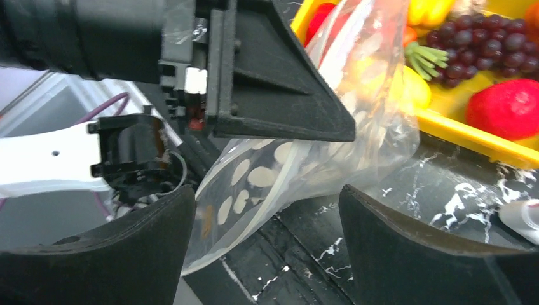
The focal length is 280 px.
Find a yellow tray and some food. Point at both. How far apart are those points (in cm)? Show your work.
Yellow tray: at (440, 119), depth ≈ 32.1 cm
Food: at (502, 110), depth ≈ 30.8 cm
Difference across the image ≈ 6.3 cm
Depth difference = 32.1 − 30.8 = 1.3 cm
Distance = √(difference across the image² + depth difference²) = √(6.3² + 1.3²) = 6.4 cm
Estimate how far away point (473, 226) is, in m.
0.344
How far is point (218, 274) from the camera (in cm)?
37.0
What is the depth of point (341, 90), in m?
0.170
